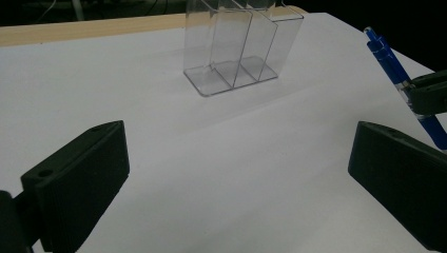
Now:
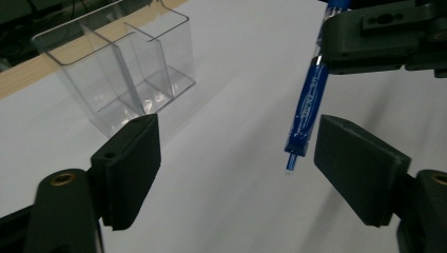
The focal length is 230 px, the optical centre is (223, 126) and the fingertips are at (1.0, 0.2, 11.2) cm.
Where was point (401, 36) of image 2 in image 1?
out of view
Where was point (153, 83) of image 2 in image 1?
[244, 65]
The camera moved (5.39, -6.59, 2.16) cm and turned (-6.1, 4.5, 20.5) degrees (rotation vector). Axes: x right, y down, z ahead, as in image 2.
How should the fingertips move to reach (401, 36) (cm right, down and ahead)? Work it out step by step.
In image 1: out of view, so can't triangulate
Depth ≈ 10.5 cm
Right of the camera = (x − centre x) × depth ÷ focal length = (401 − 223) × 10.5 ÷ 230 = 8.1 cm
Down from the camera = (y − centre y) × depth ÷ focal length = (36 − 126) × 10.5 ÷ 230 = -4.1 cm
From the fingertips = (right, down, depth) − fingertips = (8.1, -4.1, 10.5) − (1.0, 0.2, 11.2) = (7.1, -4.3, -0.7) cm
Between the fingers? no
